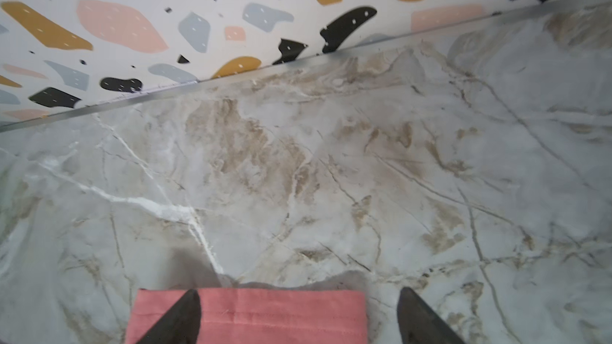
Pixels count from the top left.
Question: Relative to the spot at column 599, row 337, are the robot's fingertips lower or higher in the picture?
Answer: higher

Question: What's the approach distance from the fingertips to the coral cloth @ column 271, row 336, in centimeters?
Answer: 3.5 cm

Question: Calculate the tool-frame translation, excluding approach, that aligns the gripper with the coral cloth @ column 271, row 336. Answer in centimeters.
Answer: 1.7 cm to the left / 8.3 cm down

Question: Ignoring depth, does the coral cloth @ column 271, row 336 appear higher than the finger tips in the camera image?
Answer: no

